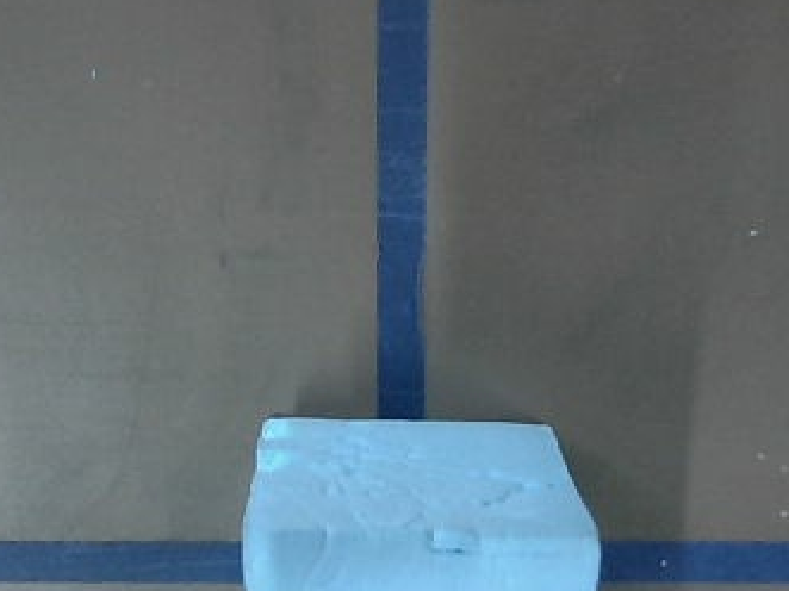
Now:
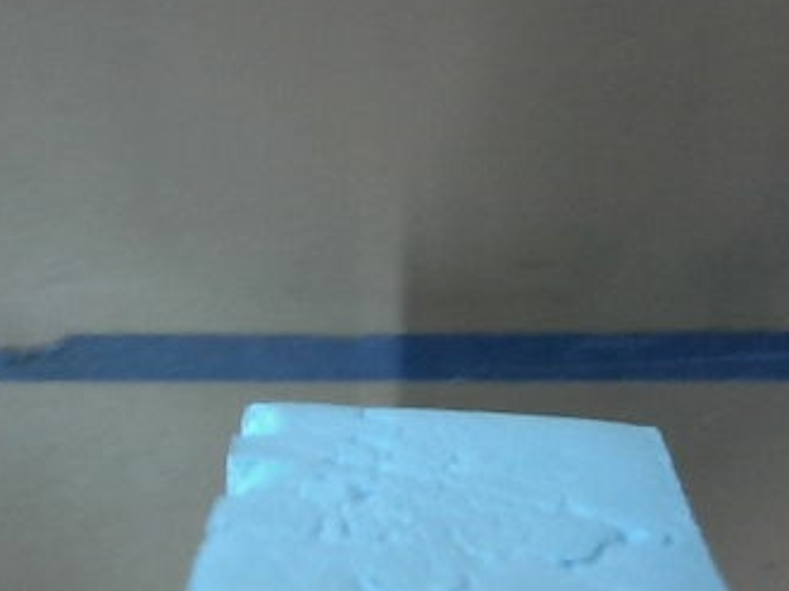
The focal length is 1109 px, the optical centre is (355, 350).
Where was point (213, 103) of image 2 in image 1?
out of view
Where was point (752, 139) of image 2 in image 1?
[185, 389]
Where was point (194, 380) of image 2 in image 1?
out of view
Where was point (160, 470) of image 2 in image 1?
out of view
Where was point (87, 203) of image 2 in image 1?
out of view
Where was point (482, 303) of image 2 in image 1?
out of view
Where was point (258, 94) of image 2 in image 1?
out of view
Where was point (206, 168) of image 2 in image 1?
out of view
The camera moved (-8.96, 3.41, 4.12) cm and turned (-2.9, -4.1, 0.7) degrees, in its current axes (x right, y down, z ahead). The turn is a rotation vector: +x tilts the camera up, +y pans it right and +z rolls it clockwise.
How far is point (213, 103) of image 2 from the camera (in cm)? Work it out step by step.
Match in image 1: out of view, so can't triangulate
Depth by eye ≈ 20.3 cm
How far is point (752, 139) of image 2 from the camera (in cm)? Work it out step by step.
Match in image 1: (185, 389)
Lens distortion: small
With the camera's turn undone = (185, 389) rotated by (2.9, 4.1, -0.7) degrees = (266, 334)
Parallax in x = 266 − 752 = -486 px
Pixels from centre = 266 − 355 = -89 px
Depth = (focal length × move right − pixels from centre × move ahead) ÷ parallax = (1109 × (-8.96) − (-89) × 4.12) ÷ (-486) = (-9936.64 − (-366.68)) ÷ (-486) = -9569.96 ÷ (-486) = 19.7 cm
